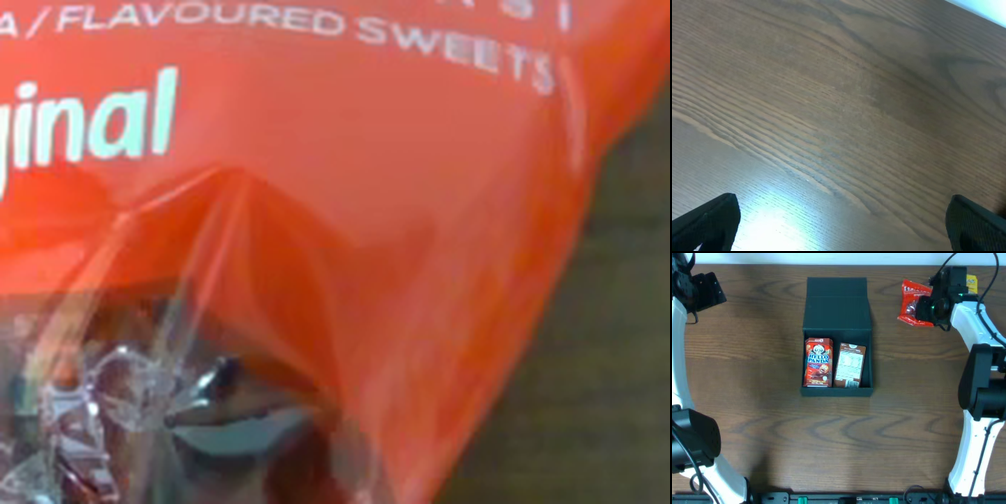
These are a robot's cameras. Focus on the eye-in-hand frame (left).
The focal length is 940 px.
Q: How far is the spot at (647, 202) from me, looking through this camera? In metres, please. Answer in a sentence.
A: It's 0.115 m away.
Q: Let me know the depth of the spot at (610, 249). In metres, please. Answer in a sentence.
A: The spot at (610, 249) sits about 0.114 m away.
Q: is the camera less than 0.2 m away from the spot at (610, 433)
(yes/no)
A: Yes.
Q: dist the spot at (610, 249) to the spot at (647, 202)? In metres, please. Tell me briefly.
A: Around 0.007 m, point to point.
Q: What's the camera depth reading for the spot at (657, 473)? In metres, please. Answer in a sentence.
A: It's roughly 0.112 m from the lens.
